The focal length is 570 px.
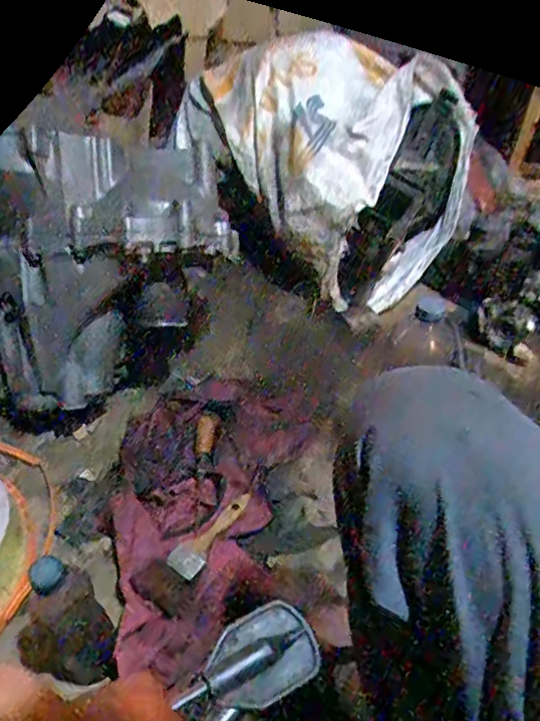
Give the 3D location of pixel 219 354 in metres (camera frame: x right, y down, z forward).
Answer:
(-0.078, -0.009, 0.887)

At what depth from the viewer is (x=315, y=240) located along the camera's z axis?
1015 mm

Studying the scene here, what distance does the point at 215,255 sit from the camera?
784 millimetres

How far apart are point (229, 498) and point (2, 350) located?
0.397 m

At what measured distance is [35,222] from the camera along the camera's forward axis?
29.63 inches

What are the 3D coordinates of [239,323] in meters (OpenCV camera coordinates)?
(-0.048, -0.057, 0.892)

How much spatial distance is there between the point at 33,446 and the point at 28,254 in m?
0.299

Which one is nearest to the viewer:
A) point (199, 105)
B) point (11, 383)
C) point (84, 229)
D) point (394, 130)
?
point (84, 229)

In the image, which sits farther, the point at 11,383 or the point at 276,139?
the point at 276,139

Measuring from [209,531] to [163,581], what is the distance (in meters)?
0.085

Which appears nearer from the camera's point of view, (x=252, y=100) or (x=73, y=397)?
(x=73, y=397)

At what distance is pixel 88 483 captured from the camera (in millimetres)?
871

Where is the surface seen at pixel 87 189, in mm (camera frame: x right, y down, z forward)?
(-236, -221, 741)

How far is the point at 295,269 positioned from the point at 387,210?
0.657 ft

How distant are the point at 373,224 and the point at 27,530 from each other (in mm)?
746

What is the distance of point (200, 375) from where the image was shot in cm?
87.9

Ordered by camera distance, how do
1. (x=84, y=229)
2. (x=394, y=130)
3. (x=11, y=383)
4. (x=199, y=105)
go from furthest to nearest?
(x=199, y=105)
(x=394, y=130)
(x=11, y=383)
(x=84, y=229)

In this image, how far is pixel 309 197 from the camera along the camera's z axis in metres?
0.987

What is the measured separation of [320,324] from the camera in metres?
1.013

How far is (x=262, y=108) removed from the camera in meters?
1.042

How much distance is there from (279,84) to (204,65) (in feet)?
0.740

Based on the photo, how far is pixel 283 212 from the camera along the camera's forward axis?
103.3cm
